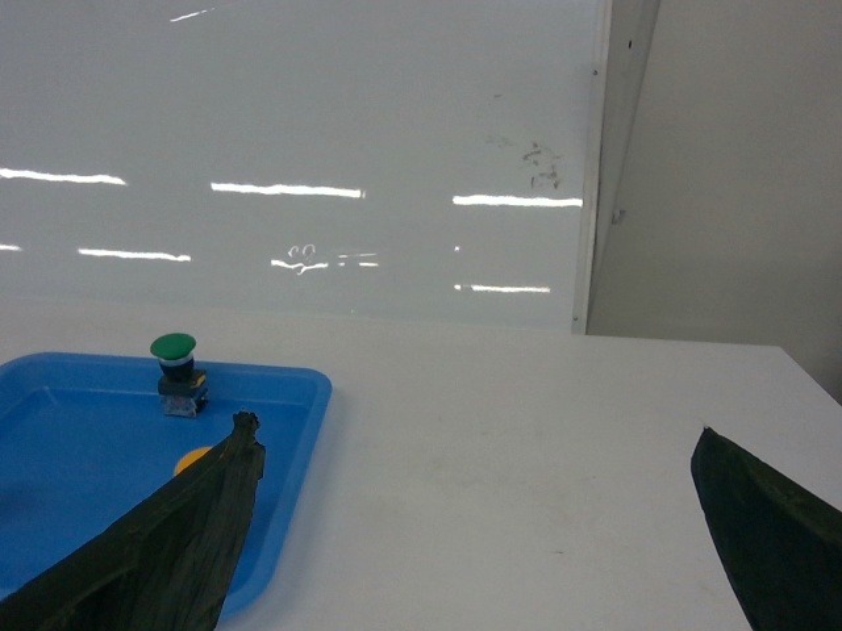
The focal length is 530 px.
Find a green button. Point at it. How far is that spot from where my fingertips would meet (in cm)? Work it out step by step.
Where the fingertips would meet: at (475, 447), depth ≈ 10.1 cm
Green button: at (171, 347), depth ≈ 46.9 cm
Forward = object depth - fingertip depth = 46.9 - 10.1 = 36.8 cm
Right of the fingertips ≈ -23.7 cm
Down from the fingertips ≈ -0.6 cm
Straight-line distance = sqrt(forward^2 + right^2 + down^2) = sqrt(36.8^2 + (-23.7)^2 + (-0.6)^2) = 43.8 cm
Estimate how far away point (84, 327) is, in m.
0.64
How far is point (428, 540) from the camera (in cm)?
40.4
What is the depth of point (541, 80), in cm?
66.4
